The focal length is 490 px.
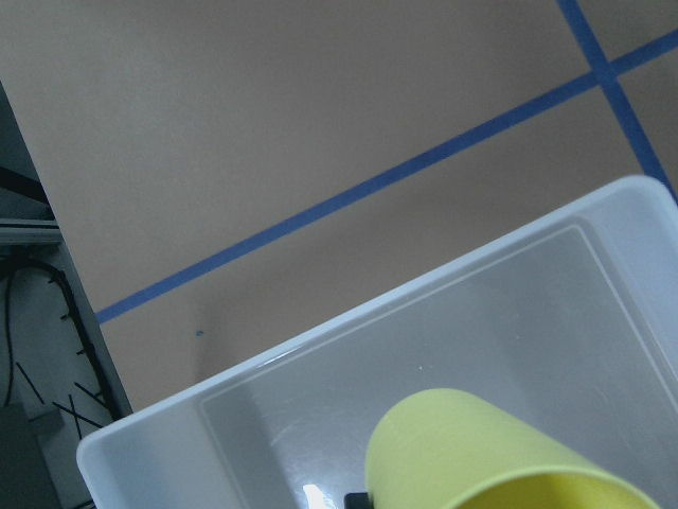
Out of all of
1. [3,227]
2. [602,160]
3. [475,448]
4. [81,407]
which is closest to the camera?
[475,448]

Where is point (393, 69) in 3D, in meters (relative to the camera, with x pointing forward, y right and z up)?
(0.324, 0.036, 0.124)

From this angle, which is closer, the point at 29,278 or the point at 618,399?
the point at 618,399

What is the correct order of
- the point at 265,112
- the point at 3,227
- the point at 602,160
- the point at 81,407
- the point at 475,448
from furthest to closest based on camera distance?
the point at 81,407 > the point at 3,227 > the point at 265,112 > the point at 602,160 > the point at 475,448

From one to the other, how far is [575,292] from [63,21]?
0.42 metres

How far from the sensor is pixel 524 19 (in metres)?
0.30

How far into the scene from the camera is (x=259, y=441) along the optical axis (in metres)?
0.36

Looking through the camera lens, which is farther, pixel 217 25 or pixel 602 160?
pixel 217 25

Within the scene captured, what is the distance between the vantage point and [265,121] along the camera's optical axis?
1.136 ft

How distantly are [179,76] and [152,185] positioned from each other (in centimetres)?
8.2

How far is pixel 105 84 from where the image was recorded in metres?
0.37

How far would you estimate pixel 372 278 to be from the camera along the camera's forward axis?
0.33 meters

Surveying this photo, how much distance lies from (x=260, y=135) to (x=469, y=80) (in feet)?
0.48

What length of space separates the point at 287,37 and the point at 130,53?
12.4cm

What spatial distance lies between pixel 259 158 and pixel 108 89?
0.440 feet

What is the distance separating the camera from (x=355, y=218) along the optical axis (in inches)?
13.16

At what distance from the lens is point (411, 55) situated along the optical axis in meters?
0.32

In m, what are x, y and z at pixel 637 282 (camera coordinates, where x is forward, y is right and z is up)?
(0.295, 0.178, -0.015)

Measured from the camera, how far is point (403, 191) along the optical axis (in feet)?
1.07

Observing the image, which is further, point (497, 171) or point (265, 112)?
point (265, 112)

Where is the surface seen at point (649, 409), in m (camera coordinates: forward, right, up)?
(0.295, 0.187, -0.092)

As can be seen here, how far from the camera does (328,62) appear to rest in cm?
33.4

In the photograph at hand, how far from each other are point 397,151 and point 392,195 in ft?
0.10
